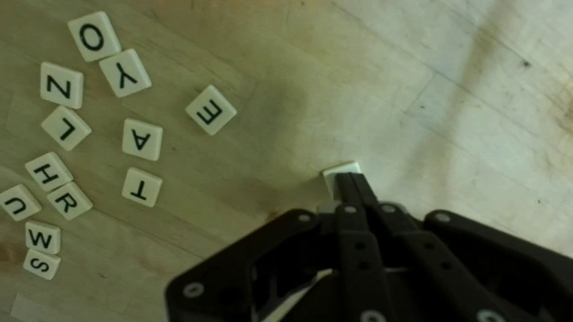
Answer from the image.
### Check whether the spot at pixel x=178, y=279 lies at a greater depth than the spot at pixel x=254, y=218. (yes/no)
no

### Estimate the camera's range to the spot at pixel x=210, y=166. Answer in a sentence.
Looking through the camera, the spot at pixel x=210, y=166 is about 7 in away.

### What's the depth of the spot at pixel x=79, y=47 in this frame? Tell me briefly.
The depth of the spot at pixel x=79, y=47 is 6 in.

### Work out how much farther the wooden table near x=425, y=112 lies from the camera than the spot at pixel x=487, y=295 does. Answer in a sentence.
Seen from the camera, the wooden table near x=425, y=112 lies further off than the spot at pixel x=487, y=295 by about 3 in.

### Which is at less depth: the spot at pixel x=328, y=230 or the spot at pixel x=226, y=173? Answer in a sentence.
When the spot at pixel x=328, y=230 and the spot at pixel x=226, y=173 are compared by distance to the camera, the closer is the spot at pixel x=328, y=230.

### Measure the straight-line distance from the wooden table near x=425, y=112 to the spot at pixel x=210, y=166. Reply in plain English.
Straight-line distance, the wooden table near x=425, y=112 to the spot at pixel x=210, y=166: 4 in.

